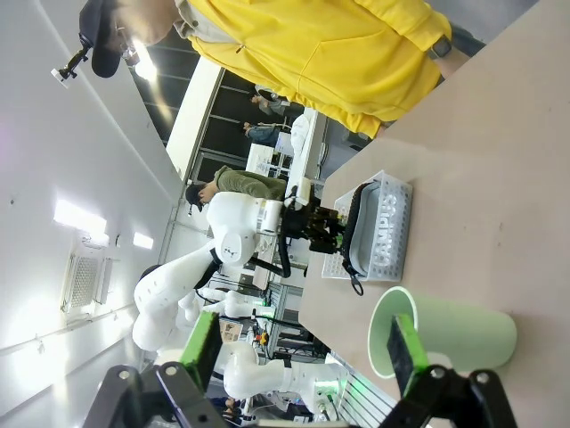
Query: Distance of the spot at [489, 294] from camera < 0.55 ft? Yes or no?
Result: No
Query: What is the distance between the camera and the spot at [218, 118]? Give it in feet. Digits only.
Result: 19.6
Query: Does the spot at [240, 348] fall at a range of less than 6 ft from the camera? Yes or no?
Result: Yes
Query: Has the spot at [55, 159] got more than 10 ft of space between it and the camera? Yes or no?
Result: No
Query: camera to the spot at [404, 382] distance pls
Give it in feet. Digits only.
Result: 0.3
Query: Taking depth into account, what's the distance between the spot at [52, 251] and the spot at [55, 159]? Give it in feet. Digits only.
Result: 2.4
Query: Estimate the camera's range to the spot at [52, 251]. Give it in feet. Digits only.
Result: 6.9
